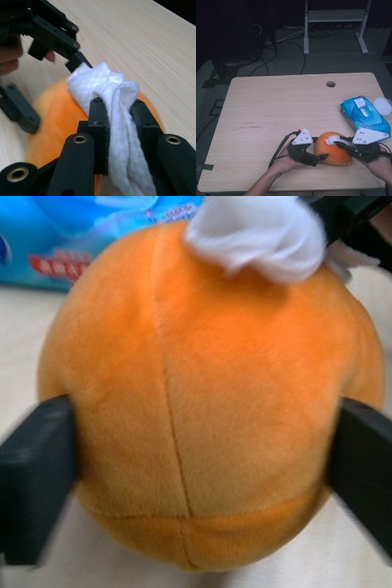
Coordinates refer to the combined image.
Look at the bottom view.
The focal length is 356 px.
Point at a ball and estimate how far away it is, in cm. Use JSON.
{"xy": [206, 409], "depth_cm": 7.3}
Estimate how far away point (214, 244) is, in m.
0.075
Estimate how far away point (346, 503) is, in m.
0.084
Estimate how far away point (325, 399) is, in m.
0.080
